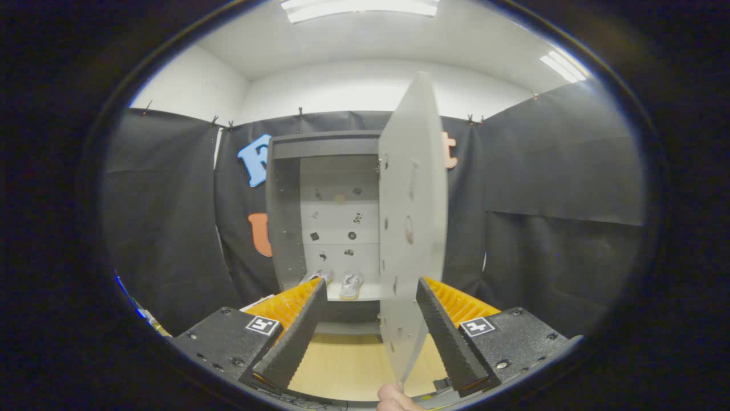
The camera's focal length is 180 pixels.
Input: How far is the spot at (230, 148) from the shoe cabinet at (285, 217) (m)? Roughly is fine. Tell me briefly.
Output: The distance from the spot at (230, 148) to the shoe cabinet at (285, 217) is 0.84 m.
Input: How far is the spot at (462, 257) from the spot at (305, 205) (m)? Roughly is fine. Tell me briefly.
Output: The distance from the spot at (462, 257) to the spot at (305, 205) is 1.01 m.
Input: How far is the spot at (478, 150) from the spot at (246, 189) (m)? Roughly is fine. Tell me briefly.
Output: The distance from the spot at (478, 150) to the spot at (246, 189) is 1.52 m.
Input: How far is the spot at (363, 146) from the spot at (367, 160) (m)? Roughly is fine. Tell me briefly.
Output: The distance from the spot at (363, 146) to the spot at (367, 160) is 0.33 m.
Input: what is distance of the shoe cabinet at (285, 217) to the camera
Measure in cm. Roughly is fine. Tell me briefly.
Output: In camera coordinates, the shoe cabinet at (285, 217) has a depth of 63 cm.
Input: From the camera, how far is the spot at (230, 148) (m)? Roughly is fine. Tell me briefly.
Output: From where the picture was taken, the spot at (230, 148) is about 0.89 m away.
